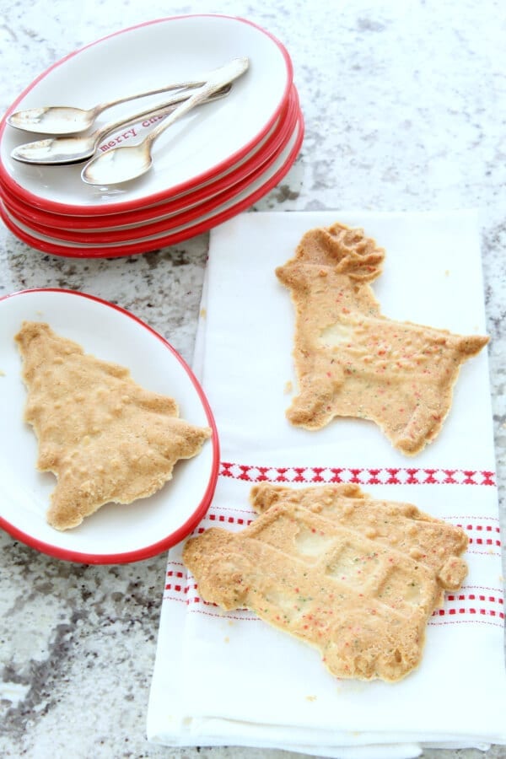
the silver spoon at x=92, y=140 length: 131mm
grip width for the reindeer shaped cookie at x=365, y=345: 117mm
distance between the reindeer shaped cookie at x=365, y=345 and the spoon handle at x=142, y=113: 199mm
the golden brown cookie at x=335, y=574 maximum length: 138mm
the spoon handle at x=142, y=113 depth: 794mm
